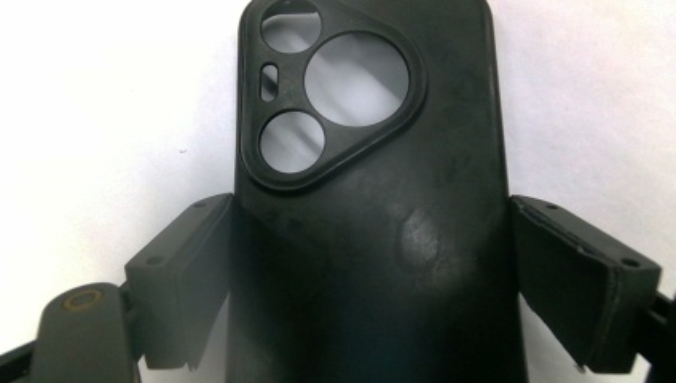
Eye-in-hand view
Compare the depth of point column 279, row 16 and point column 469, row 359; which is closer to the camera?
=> point column 469, row 359
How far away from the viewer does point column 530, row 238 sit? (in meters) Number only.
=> 0.077
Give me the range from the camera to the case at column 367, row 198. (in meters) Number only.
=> 0.082
